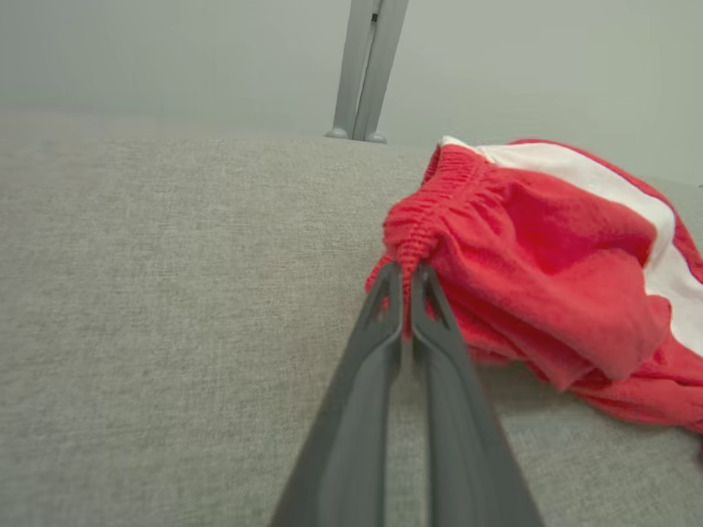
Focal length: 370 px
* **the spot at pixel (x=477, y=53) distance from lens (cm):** 55.6
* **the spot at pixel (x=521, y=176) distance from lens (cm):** 12.3
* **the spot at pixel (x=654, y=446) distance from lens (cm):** 15.0
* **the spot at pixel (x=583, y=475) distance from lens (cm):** 13.7
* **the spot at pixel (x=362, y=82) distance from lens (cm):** 57.2
